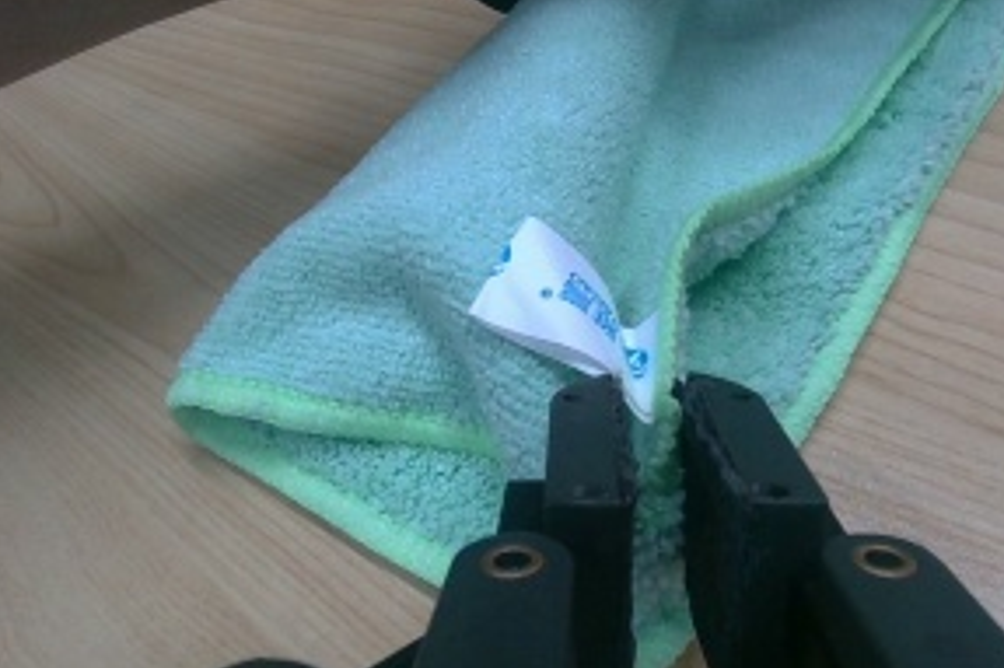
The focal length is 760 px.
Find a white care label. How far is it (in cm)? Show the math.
Pixel: (543, 302)
Opposite edges: (499, 265), (652, 356)
Apparent size = √((652 - 499)² + (356 - 265)²) = 178 px
Physical size ≈ 2.8 cm
Distance from the camera = focal length · physical size / apparent size = 760 · 2.8 / 178 = 12.0 cm
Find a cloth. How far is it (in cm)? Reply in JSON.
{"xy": [725, 120], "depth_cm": 17.8}
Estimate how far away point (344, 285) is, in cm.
13.1
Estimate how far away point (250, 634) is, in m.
0.13
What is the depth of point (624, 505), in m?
0.07
